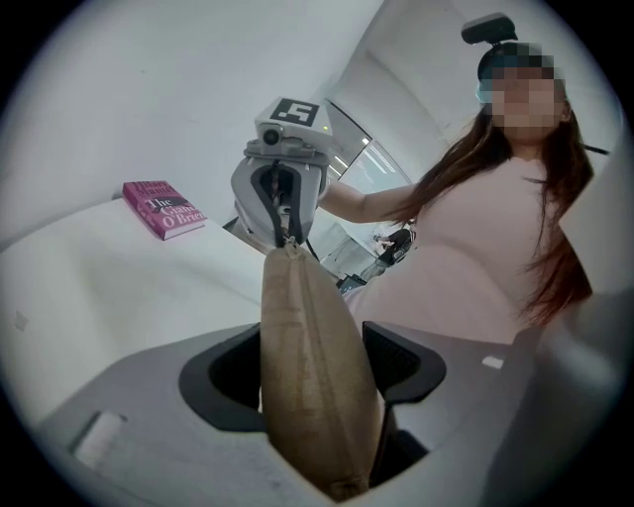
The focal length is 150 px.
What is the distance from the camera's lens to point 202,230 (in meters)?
0.394

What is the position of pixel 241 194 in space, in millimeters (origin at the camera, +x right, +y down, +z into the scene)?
(-66, -49, 120)

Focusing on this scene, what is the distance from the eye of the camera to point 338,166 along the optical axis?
2.432 meters

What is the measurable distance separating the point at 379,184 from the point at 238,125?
265.4cm

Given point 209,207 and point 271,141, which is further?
point 209,207

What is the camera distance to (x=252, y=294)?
0.357 m

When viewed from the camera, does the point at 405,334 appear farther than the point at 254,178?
No

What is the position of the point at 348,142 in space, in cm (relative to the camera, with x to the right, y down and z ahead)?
(54.5, -185.5, 219.9)

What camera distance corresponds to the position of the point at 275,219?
0.372 feet

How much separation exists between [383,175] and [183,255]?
10.073 feet

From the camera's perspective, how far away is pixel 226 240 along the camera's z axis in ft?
1.455

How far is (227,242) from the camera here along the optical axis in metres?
0.443

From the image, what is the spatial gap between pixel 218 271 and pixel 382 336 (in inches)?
15.09

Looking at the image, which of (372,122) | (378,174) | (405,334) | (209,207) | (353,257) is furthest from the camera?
(353,257)

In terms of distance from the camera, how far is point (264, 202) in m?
0.118

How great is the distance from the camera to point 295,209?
0.400ft

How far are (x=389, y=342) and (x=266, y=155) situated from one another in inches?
7.71

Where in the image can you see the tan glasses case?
[312,377]
